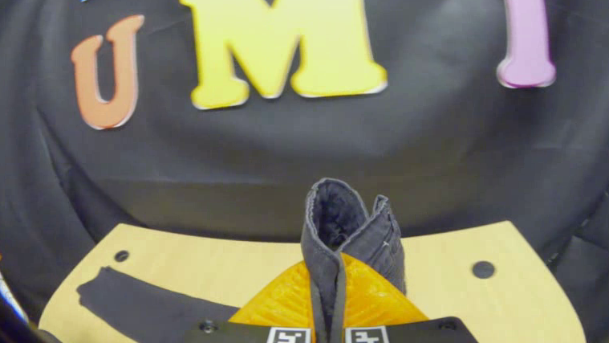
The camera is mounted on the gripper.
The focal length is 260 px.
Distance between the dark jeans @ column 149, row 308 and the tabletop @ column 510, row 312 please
0.668 meters

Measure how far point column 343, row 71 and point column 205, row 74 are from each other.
0.264 meters

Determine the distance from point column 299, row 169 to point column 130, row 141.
0.435 meters

